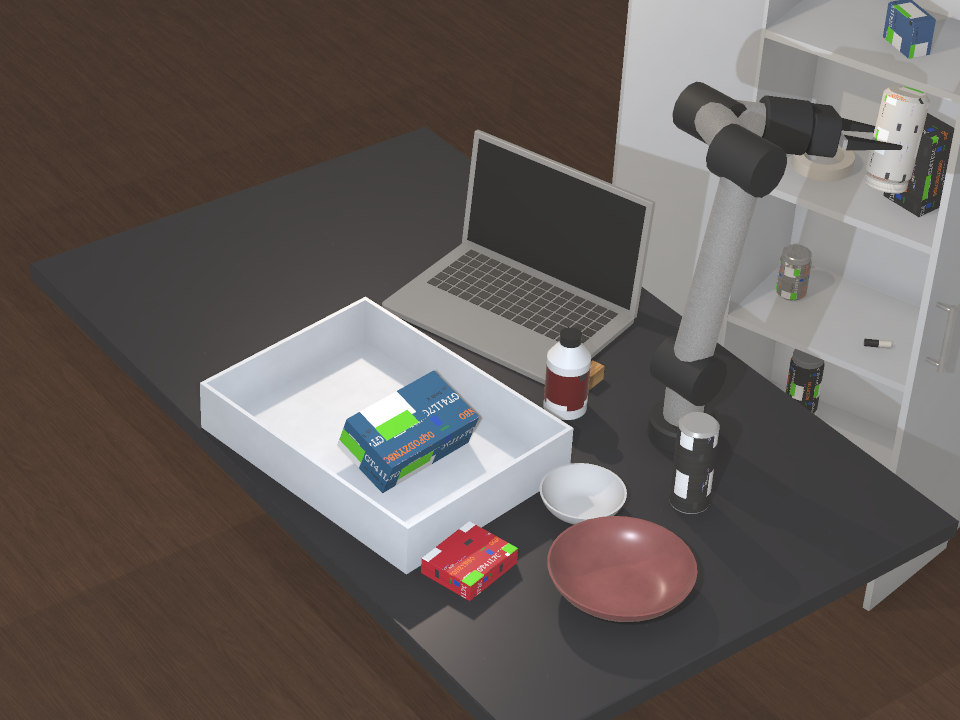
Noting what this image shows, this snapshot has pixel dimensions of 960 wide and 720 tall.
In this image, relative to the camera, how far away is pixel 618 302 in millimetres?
3360

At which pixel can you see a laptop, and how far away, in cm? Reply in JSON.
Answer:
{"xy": [533, 261], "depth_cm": 342.4}

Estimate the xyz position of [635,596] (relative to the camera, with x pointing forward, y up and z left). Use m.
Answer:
(2.888, -0.294, -0.194)

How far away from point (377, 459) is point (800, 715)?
131.2cm

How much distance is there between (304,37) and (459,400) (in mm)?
2933

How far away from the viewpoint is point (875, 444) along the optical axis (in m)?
4.602

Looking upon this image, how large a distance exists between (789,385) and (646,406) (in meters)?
1.456

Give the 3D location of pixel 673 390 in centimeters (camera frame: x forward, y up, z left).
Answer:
(308.6, -4.1, -25.7)

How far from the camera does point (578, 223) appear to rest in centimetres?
334.8

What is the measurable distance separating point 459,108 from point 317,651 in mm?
1908

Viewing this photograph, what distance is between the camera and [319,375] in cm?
322.6

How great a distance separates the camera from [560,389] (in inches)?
123.82

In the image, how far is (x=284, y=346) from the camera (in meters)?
3.168

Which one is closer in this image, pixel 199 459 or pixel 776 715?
pixel 776 715

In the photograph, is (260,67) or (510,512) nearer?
(510,512)

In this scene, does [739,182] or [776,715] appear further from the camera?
[776,715]

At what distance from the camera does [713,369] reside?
306.1cm

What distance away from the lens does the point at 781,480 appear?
3.090 metres

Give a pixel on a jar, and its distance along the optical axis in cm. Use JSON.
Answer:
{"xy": [898, 130], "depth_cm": 314.4}
